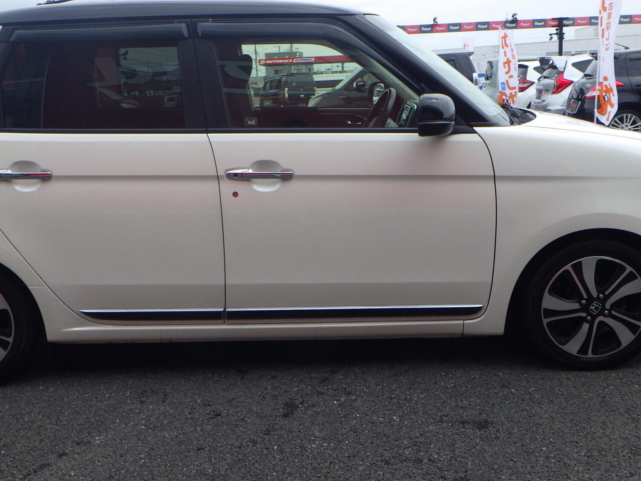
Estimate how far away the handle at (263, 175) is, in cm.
270.1
